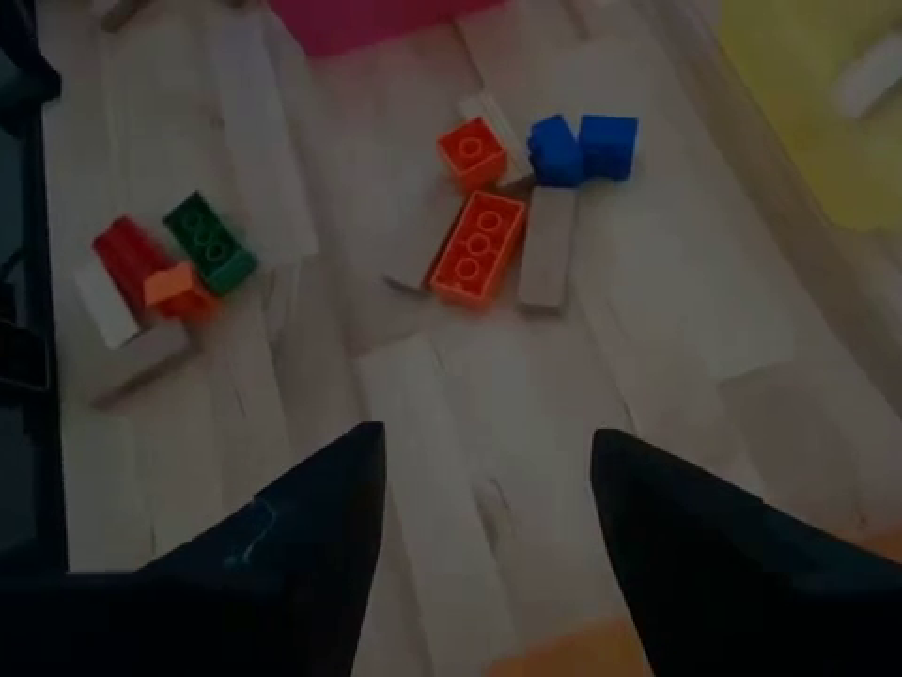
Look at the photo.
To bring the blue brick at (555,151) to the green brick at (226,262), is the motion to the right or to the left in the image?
left
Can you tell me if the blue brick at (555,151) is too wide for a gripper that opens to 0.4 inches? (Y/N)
Y
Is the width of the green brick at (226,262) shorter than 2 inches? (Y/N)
Y
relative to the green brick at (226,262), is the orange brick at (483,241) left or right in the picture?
right
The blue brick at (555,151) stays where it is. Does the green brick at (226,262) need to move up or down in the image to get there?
up
